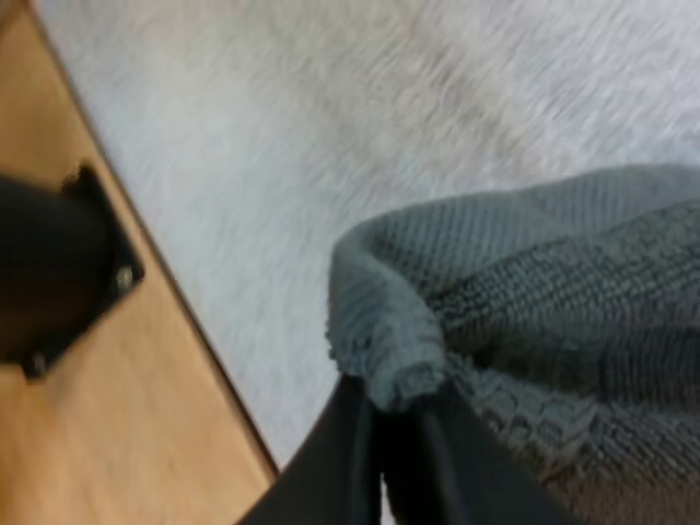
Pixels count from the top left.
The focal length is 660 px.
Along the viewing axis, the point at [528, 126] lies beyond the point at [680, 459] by 0.062 meters.
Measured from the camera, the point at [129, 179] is 0.339 meters away.
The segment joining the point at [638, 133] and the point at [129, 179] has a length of 0.238 meters.
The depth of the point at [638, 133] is 0.236 meters.
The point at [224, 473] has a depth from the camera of 0.285 meters.
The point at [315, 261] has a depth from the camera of 0.287 meters.
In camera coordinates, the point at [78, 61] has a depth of 0.366 meters.
